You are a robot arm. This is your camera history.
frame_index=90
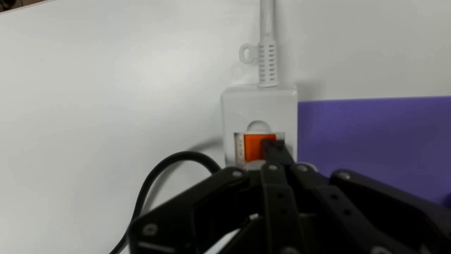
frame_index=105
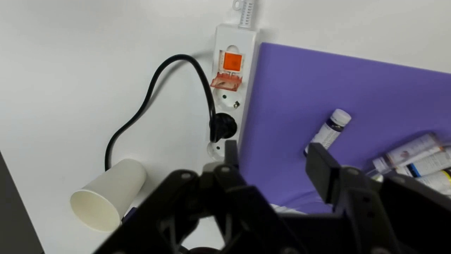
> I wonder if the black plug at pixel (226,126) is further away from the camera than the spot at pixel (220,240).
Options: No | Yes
No
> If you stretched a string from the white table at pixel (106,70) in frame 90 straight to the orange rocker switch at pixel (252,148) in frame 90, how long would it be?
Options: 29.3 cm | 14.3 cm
14.3 cm
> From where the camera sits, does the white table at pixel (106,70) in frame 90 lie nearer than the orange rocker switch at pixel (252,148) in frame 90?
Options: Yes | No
No
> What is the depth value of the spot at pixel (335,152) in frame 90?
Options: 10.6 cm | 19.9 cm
19.9 cm
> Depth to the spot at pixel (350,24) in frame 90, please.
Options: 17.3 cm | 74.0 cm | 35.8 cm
17.3 cm
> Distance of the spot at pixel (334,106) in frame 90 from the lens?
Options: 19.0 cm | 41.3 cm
19.0 cm
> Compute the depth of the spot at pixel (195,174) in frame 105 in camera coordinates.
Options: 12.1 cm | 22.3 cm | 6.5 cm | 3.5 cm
12.1 cm
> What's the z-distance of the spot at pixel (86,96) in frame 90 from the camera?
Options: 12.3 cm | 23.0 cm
23.0 cm
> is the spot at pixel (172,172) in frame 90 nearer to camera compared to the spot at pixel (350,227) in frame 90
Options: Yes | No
No
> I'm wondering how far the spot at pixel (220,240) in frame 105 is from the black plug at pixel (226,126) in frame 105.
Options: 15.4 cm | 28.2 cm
28.2 cm
